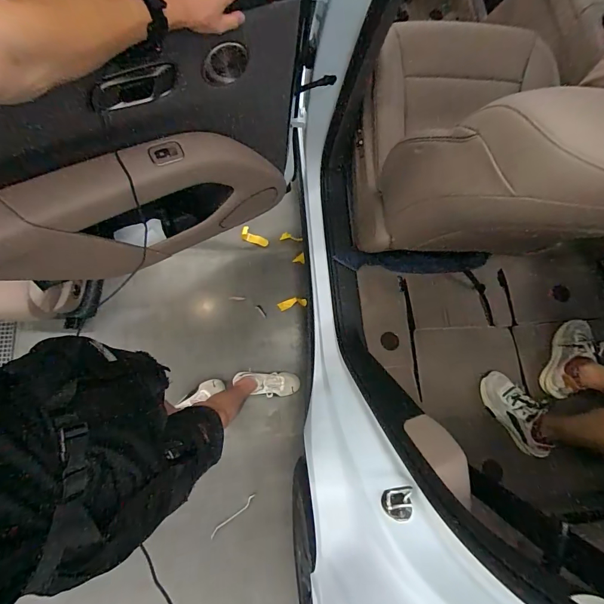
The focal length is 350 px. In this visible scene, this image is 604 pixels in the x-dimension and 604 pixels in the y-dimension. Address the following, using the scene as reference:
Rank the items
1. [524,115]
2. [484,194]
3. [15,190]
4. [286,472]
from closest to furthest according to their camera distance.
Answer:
[524,115] → [15,190] → [484,194] → [286,472]

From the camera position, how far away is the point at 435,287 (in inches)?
47.79

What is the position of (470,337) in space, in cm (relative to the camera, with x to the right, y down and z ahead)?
(55.3, 11.9, 116.1)

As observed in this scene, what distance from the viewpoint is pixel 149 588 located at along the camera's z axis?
1.411 meters

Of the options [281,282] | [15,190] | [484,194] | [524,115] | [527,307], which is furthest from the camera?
[281,282]

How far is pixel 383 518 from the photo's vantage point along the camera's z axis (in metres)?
0.593

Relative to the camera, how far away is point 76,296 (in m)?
1.250

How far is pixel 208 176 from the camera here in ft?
2.517

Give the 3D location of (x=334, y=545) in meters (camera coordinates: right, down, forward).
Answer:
(0.062, 0.472, 0.674)

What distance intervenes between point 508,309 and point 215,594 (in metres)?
1.485

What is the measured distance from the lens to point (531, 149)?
48.0 cm

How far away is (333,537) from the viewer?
689mm

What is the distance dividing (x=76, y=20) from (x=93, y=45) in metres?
0.022

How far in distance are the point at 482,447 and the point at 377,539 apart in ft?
1.951

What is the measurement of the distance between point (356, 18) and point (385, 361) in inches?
35.44

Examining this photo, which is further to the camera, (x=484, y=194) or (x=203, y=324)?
(x=203, y=324)

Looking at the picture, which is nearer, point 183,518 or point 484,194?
point 484,194

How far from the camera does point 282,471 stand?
4.464 ft

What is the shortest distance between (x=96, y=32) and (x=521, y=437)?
1244 mm

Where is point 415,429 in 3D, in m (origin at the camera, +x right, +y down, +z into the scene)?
(0.220, 0.248, 0.683)

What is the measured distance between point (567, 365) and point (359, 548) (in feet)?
2.867

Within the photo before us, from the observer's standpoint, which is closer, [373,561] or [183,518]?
[373,561]

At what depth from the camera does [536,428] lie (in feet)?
3.251
